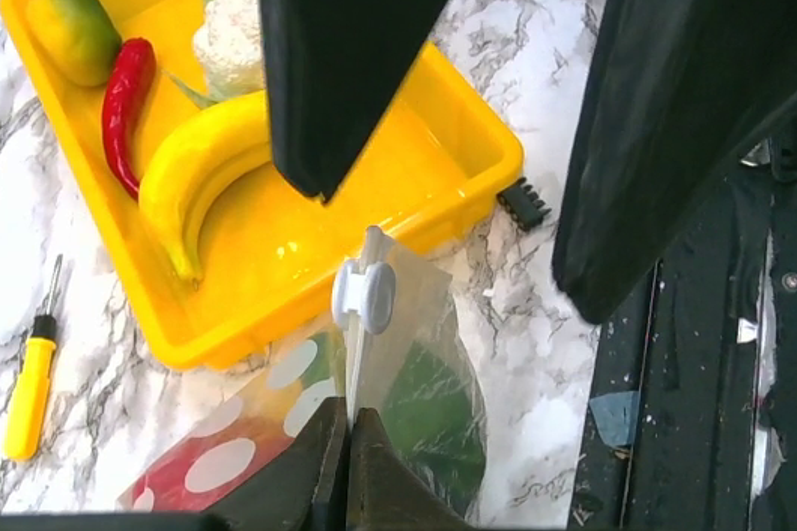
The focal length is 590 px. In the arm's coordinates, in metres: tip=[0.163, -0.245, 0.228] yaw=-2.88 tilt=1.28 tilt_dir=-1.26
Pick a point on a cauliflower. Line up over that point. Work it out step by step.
Cauliflower: at (226, 44)
Going straight down, the gripper lands at: (417, 520)
Offset right in the image ≈ -0.110 m
Offset up in the image ≈ 0.294 m
Image right, in the arm's axes = (cos(yaw), sin(yaw)) = (cos(-2.88), sin(-2.88)) = (-0.966, -0.259)
Image up, in the arm's axes = (-sin(yaw), cos(yaw)) = (0.259, -0.966)
Move = offset right × image right + offset up × image up = -0.110 × (-0.966, -0.259) + 0.294 × (0.259, -0.966) = (0.182, -0.256) m
Goal = tip + move = (0.163, -0.245) + (0.182, -0.256) = (0.345, -0.501) m
Distance to move = √(0.182² + (-0.256)²) = 0.314 m
Lined up to begin with (within 0.02 m)? 0.314 ≥ 0.02, so no
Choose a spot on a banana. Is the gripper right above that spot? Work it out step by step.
Banana: at (223, 142)
Going straight down, the gripper lands at: (417, 520)
Offset right in the image ≈ -0.110 m
Offset up in the image ≈ 0.226 m
Image right, in the arm's axes = (cos(yaw), sin(yaw)) = (cos(-2.88), sin(-2.88)) = (-0.966, -0.259)
Image up, in the arm's axes = (-sin(yaw), cos(yaw)) = (0.259, -0.966)
Move = offset right × image right + offset up × image up = -0.110 × (-0.966, -0.259) + 0.226 × (0.259, -0.966) = (0.165, -0.190) m
Goal = tip + move = (0.163, -0.245) + (0.165, -0.190) = (0.328, -0.435) m
Distance to move = √(0.165² + (-0.190)²) = 0.252 m
Lined up (within 0.02 m)? 0.252 ≥ 0.02, so no
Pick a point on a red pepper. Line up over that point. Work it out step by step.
Red pepper: at (133, 77)
Going straight down, the gripper lands at: (417, 520)
Offset right in the image ≈ -0.207 m
Offset up in the image ≈ 0.331 m
Image right, in the arm's axes = (cos(yaw), sin(yaw)) = (cos(-2.88), sin(-2.88)) = (-0.966, -0.259)
Image up, in the arm's axes = (-sin(yaw), cos(yaw)) = (0.259, -0.966)
Move = offset right × image right + offset up × image up = -0.207 × (-0.966, -0.259) + 0.331 × (0.259, -0.966) = (0.286, -0.266) m
Goal = tip + move = (0.163, -0.245) + (0.286, -0.266) = (0.449, -0.511) m
Distance to move = √(0.286² + (-0.266)²) = 0.391 m
Lined up to begin with (within 0.02 m)? 0.391 ≥ 0.02, so no
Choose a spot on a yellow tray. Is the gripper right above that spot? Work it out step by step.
Yellow tray: at (439, 157)
Going straight down, the gripper lands at: (417, 520)
Offset right in the image ≈ 0.025 m
Offset up in the image ≈ 0.248 m
Image right, in the arm's axes = (cos(yaw), sin(yaw)) = (cos(-2.88), sin(-2.88)) = (-0.966, -0.259)
Image up, in the arm's axes = (-sin(yaw), cos(yaw)) = (0.259, -0.966)
Move = offset right × image right + offset up × image up = 0.025 × (-0.966, -0.259) + 0.248 × (0.259, -0.966) = (0.040, -0.246) m
Goal = tip + move = (0.163, -0.245) + (0.040, -0.246) = (0.203, -0.491) m
Distance to move = √(0.040² + (-0.246)²) = 0.249 m
Lined up (within 0.02 m)? 0.249 ≥ 0.02, so no
